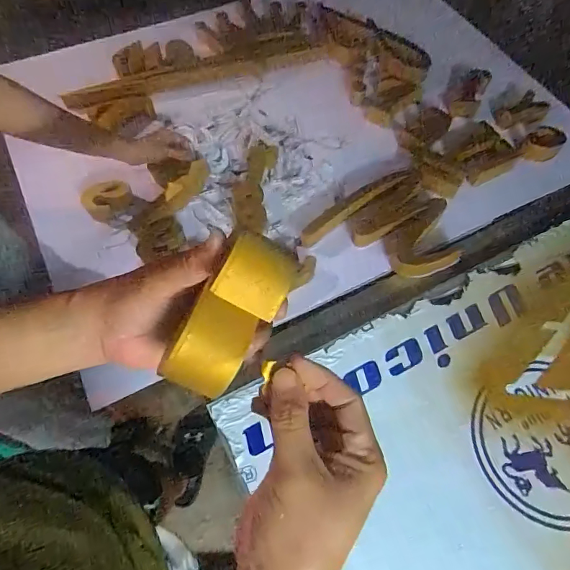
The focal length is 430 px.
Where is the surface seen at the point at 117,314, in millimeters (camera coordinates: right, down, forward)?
(-113, 20, 293)

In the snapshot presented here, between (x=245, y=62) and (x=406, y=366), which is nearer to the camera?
(x=406, y=366)

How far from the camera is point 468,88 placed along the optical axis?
1019mm

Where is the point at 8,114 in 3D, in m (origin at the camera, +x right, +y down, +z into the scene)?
(-0.424, -0.262, 0.664)

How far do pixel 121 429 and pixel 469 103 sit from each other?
1.314 metres

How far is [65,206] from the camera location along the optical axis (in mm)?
855

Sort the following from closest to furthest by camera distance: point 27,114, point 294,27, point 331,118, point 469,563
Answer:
point 469,563 → point 27,114 → point 331,118 → point 294,27

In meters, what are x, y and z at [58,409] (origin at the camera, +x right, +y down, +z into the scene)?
(-0.547, 0.300, 1.045)

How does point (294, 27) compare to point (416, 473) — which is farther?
point (294, 27)

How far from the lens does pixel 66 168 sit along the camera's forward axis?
0.832m

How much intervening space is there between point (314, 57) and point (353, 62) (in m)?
0.095

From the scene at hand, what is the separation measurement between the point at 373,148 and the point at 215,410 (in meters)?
0.636

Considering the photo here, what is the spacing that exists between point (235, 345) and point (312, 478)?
8.9cm

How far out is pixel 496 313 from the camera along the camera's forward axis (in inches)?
29.62

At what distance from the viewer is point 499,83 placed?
109.1cm

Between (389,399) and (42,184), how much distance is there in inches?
29.52

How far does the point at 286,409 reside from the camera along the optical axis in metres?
0.263

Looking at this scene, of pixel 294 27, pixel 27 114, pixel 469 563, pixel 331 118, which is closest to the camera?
pixel 469 563

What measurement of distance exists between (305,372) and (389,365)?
459 mm

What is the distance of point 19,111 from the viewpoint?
669 mm

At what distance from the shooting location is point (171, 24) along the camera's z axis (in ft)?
3.659

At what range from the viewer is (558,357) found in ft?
2.367

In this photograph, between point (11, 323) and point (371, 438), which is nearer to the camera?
point (371, 438)
